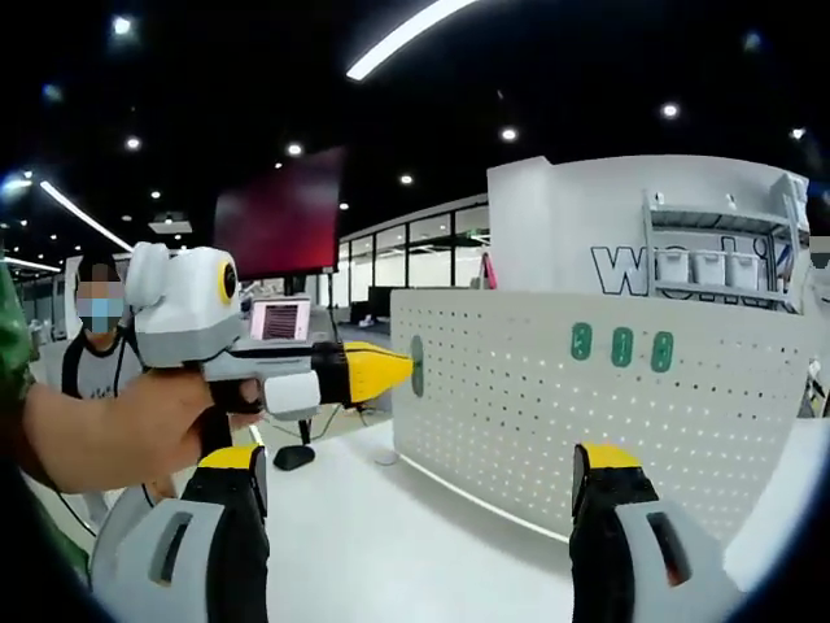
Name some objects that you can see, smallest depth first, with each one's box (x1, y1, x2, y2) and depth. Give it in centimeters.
black computer mouse: [274, 445, 315, 471], 49.5 cm
large display screen: [213, 148, 345, 280], 67.2 cm
computer monitor: [250, 297, 311, 341], 82.1 cm
computer monitor: [368, 286, 401, 318], 306.7 cm

